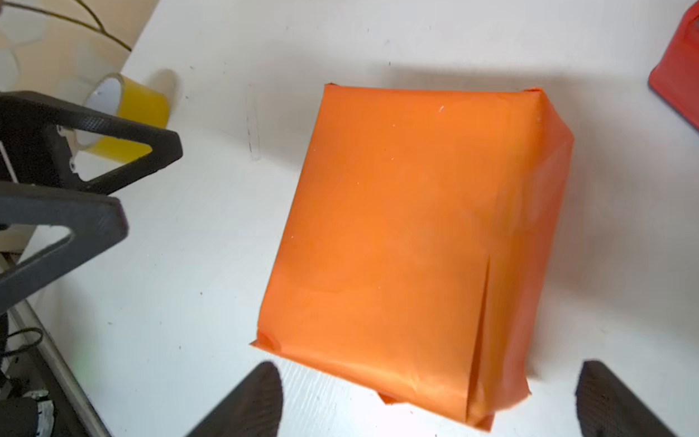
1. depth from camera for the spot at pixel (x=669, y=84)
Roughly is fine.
It's roughly 16 centimeters from the lens.
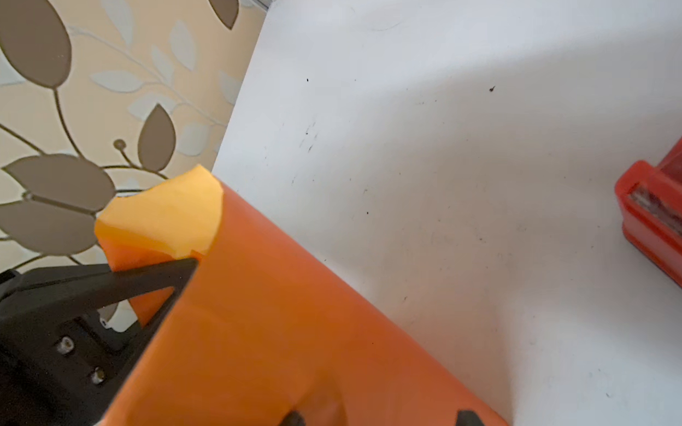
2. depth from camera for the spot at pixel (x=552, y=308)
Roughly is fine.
It's roughly 18 centimeters from the lens.
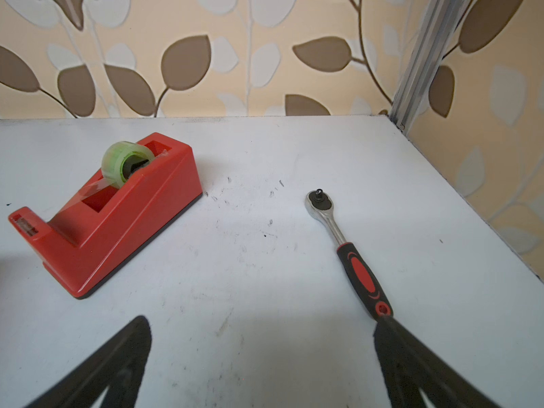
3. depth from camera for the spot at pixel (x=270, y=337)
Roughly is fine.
It's roughly 17 centimeters from the lens.
